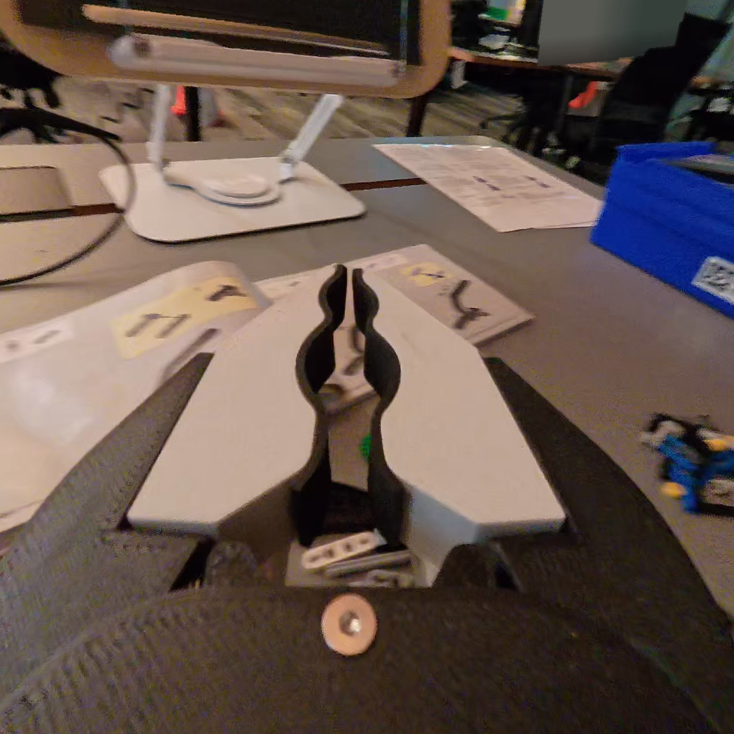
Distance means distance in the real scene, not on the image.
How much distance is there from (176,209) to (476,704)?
42.6cm

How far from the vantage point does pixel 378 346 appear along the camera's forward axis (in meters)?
0.104

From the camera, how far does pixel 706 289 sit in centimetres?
43.0

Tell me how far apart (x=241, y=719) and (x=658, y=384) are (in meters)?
0.358

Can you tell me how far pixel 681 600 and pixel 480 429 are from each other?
3.3 centimetres

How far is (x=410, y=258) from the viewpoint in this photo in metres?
0.401

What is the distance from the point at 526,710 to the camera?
4.9 cm

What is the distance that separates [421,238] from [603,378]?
20.9cm

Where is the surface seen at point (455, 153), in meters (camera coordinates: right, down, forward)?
(0.139, -0.333, 0.675)

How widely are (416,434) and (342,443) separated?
170 millimetres

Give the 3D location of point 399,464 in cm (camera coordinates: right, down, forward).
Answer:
(0.5, 1.5, 7.5)

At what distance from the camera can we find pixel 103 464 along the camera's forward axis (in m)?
0.074

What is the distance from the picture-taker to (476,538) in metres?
0.067

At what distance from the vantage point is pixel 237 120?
2.835 meters

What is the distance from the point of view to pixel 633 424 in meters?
0.297

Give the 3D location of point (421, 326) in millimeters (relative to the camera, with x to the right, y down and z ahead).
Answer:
(13, -10, 104)

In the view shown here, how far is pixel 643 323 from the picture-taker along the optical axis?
0.390 meters
